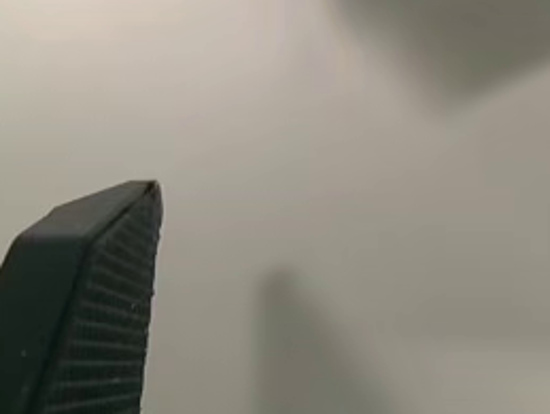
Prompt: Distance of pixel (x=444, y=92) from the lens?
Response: 13.1 cm.

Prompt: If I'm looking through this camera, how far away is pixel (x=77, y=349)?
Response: 7.0 cm.

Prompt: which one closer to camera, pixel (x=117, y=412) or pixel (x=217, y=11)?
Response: Pixel (x=117, y=412).

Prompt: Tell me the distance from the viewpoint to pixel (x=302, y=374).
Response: 12.8 cm.

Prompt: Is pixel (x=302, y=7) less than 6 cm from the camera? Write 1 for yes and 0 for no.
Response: 0

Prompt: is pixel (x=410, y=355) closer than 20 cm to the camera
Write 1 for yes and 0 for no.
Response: 1

